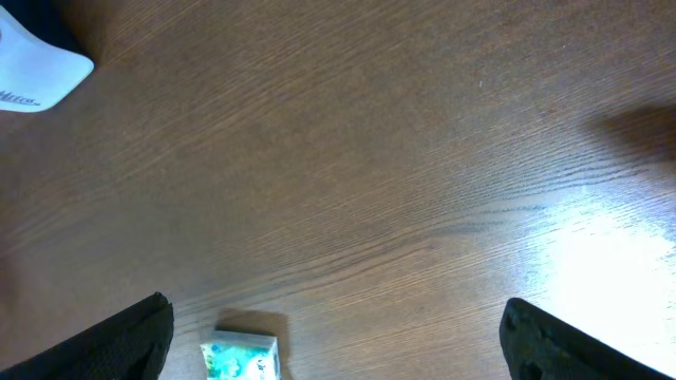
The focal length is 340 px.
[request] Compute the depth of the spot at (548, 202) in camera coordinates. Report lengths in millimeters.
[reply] It's about 280 millimeters away.
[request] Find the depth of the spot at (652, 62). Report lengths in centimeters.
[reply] The spot at (652, 62) sits about 24 centimeters away.
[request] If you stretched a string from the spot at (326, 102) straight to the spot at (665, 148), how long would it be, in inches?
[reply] Close to 10 inches.
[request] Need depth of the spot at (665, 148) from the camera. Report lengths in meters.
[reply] Maybe 0.26 meters.
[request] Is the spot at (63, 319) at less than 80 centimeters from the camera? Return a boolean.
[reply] true
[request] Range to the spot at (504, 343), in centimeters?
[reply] Around 9 centimeters.
